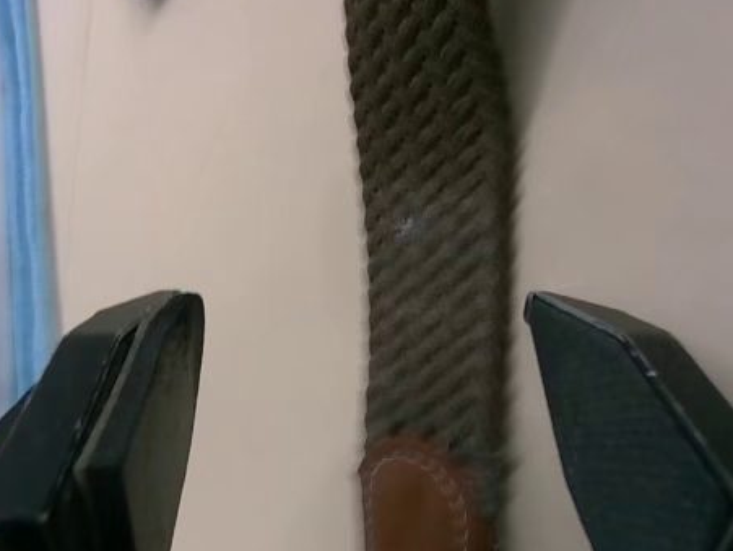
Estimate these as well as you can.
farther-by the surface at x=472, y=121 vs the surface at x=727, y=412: 4 cm
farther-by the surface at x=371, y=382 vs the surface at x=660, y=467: 5 cm
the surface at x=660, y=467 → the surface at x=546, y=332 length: 3 cm
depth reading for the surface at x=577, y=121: 11 cm
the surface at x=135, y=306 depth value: 8 cm
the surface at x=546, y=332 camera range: 9 cm
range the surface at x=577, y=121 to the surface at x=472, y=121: 2 cm
